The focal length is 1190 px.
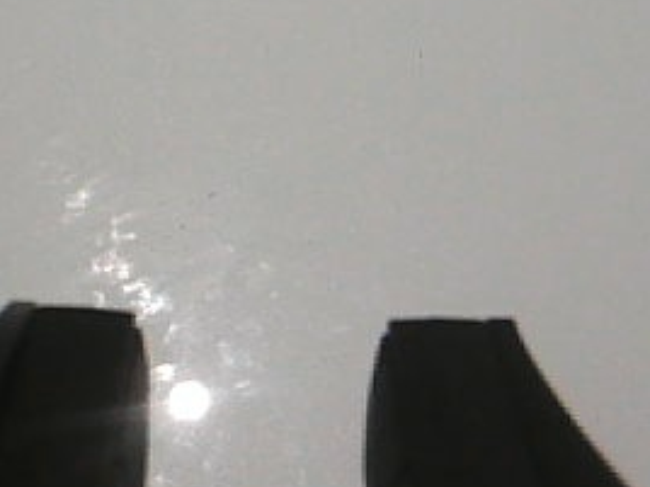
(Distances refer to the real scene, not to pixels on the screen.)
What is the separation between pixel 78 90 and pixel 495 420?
0.406m

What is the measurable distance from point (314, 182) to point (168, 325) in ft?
0.273

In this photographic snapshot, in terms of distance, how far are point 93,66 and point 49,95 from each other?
0.023m

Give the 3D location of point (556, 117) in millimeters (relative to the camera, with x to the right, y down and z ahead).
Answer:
(93, -51, 482)

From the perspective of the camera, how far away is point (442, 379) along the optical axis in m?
0.106

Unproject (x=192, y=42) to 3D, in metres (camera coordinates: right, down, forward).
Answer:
(-0.057, -0.086, 0.503)

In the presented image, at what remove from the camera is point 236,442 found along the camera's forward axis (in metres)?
0.388

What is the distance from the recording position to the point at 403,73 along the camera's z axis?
49.5 cm

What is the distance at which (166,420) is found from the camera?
393mm

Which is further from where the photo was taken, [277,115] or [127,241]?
[277,115]

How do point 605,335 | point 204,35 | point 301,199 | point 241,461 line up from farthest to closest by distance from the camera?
point 204,35 → point 301,199 → point 605,335 → point 241,461

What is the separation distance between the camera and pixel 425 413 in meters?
0.101

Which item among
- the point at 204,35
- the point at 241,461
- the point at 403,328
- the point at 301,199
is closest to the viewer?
the point at 403,328

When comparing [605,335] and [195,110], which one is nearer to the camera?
[605,335]

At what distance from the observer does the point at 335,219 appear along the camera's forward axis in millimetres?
446

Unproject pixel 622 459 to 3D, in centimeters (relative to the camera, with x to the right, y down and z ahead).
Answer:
(9.3, 6.7, 39.0)

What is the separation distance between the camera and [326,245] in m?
0.438

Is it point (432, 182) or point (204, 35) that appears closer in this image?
point (432, 182)

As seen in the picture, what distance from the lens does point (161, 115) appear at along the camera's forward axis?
47.5cm

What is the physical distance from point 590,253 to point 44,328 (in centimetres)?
35.1

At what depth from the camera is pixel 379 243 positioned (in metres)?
0.439

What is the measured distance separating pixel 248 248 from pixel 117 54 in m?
0.119

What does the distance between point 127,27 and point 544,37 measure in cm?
18.1
